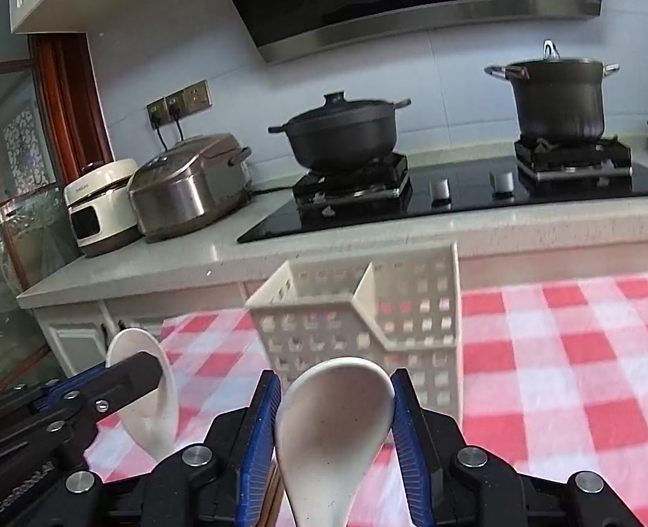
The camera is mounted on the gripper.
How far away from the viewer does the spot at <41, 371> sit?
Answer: ~1076 millimeters.
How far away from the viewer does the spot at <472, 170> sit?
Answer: ~795 millimeters.
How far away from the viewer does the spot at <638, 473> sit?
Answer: ~188 millimeters.
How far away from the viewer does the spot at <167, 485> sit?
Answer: ~63 millimeters.
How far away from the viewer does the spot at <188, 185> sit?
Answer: ~858 millimeters.
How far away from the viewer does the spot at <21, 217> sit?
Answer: ~1217 millimeters.
